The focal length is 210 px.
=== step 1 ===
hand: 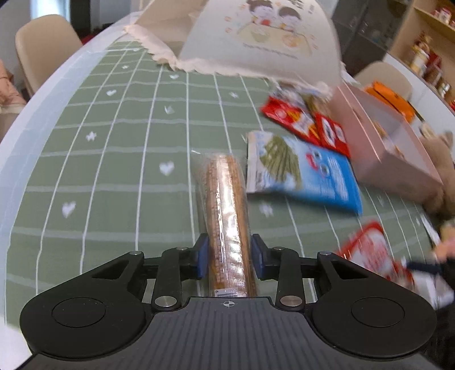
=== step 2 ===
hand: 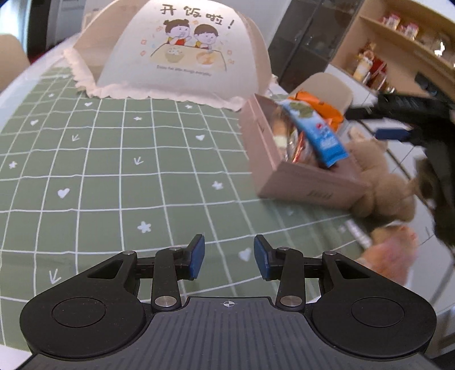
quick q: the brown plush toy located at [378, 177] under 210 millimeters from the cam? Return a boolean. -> false
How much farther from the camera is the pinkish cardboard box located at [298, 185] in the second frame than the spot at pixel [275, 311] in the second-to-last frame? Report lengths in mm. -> 229
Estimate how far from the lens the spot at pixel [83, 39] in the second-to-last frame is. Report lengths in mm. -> 2233
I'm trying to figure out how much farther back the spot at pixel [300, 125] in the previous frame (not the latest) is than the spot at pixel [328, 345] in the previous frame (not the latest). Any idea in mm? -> 250
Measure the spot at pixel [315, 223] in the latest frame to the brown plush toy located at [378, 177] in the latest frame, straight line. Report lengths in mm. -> 170
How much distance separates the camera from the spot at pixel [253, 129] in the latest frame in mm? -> 342
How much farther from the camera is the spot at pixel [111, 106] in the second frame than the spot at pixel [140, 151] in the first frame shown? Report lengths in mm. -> 103
